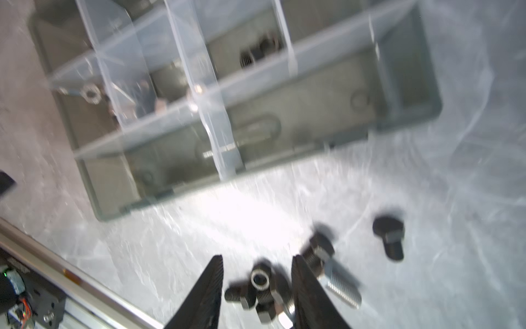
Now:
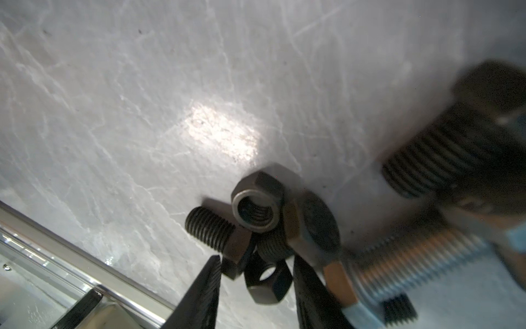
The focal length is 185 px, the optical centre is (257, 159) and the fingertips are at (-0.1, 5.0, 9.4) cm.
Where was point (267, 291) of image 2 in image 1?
[266, 315]
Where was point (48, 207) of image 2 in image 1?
[139, 285]
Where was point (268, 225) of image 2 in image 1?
[265, 286]
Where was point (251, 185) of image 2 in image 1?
[258, 269]
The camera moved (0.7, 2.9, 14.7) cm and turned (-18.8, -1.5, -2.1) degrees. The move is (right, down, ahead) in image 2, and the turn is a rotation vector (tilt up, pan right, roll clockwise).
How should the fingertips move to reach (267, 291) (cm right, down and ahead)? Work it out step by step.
Match in image 1: (266, 315)
Lens distortion: small, but non-square pixels can throw off triangulation
Depth: about 7.8 cm
Right of the camera: about 0.4 cm
Down from the camera: about 5.2 cm
Offset = (right, down, depth) - fingertips = (0.4, 5.2, 7.8) - (-0.1, 5.0, 9.4) = (0.5, 0.2, -1.6) cm
Between the fingers? yes
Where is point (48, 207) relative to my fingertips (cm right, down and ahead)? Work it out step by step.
Match in image 1: (139, 285)
Lens distortion: small
Without the rotation = (139, 285) rotated by (18.8, 1.5, 2.1) degrees = (159, 206)
Parallax in x = 159 - 48 = 111 px
Pixels from centre = 159 - 257 = -98 px
Depth = (focal length * move right - pixels from centre * move ahead) / parallax = (185 * 0.7 - (-98) * 14.7) / 111 = (129.5 - (-1440.6)) / 111 = 1570.1 / 111 = 14.1 cm
Right of the camera: about -16.0 cm
Down from the camera: about 3.4 cm
Offset = (right, down, depth) - fingertips = (-16.0, 3.4, 14.1) - (-0.1, 5.0, 9.4) = (-15.9, -1.6, 4.7) cm
Between the fingers? no
